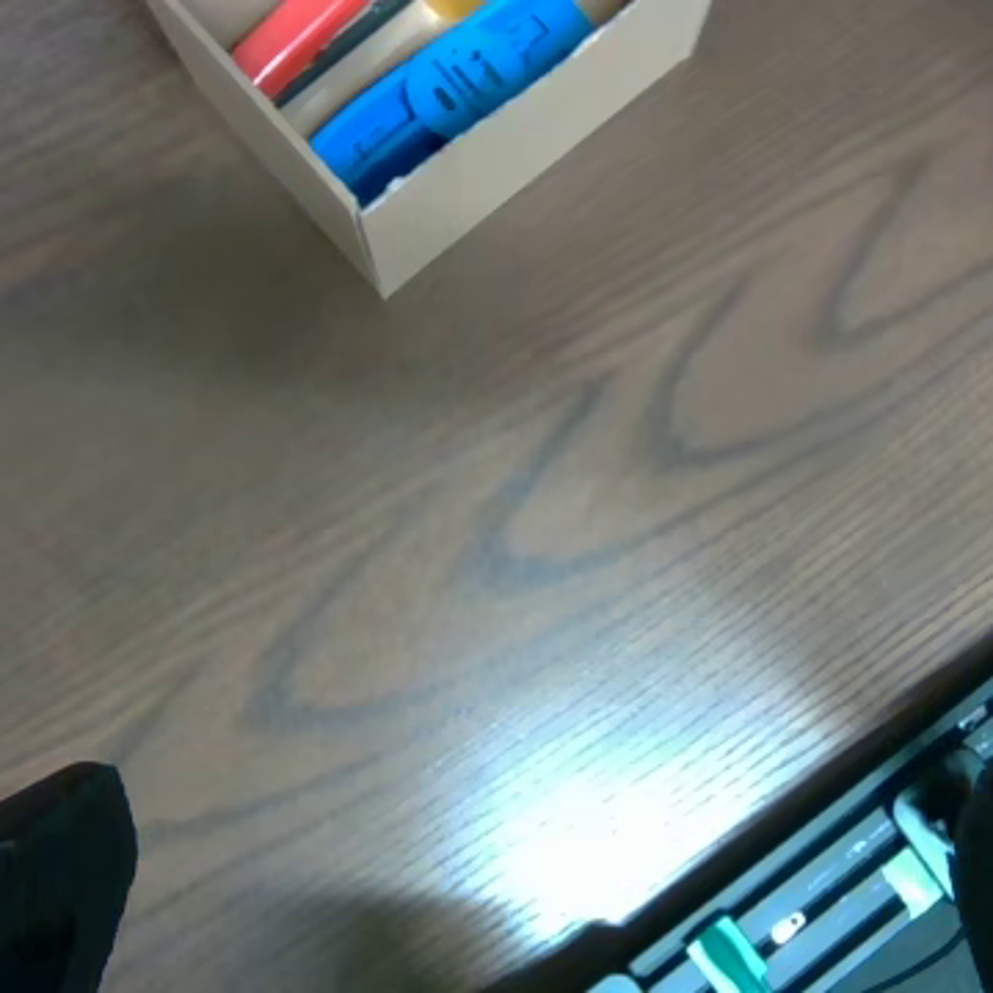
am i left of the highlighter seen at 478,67 No.
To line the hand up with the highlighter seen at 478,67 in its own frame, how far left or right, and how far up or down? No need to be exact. Left: 1 in, up: 3 in.
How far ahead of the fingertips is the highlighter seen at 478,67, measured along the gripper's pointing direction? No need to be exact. About 14 in.
